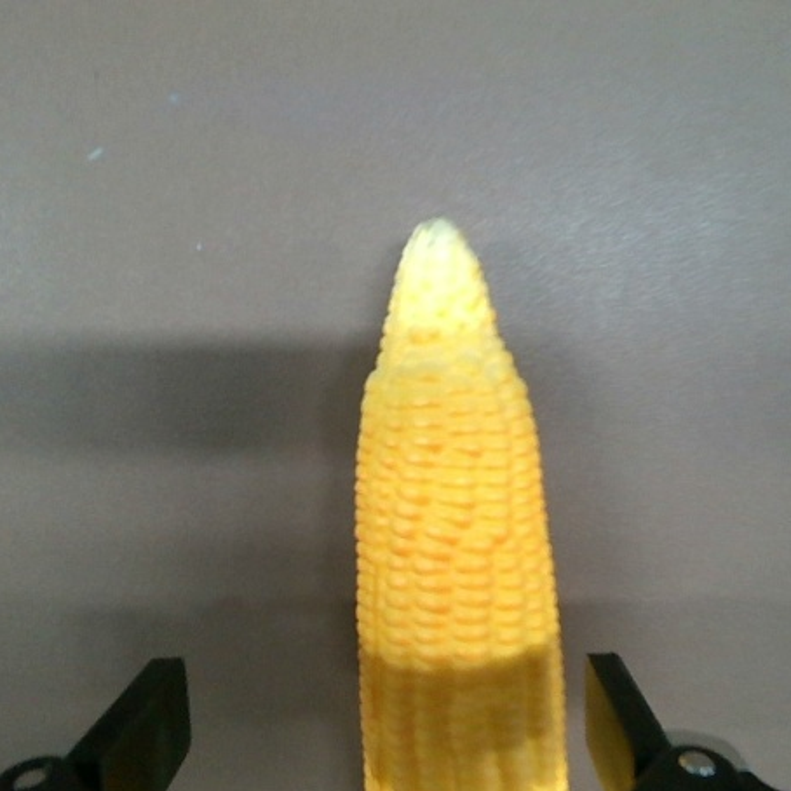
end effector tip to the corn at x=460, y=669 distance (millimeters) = 34
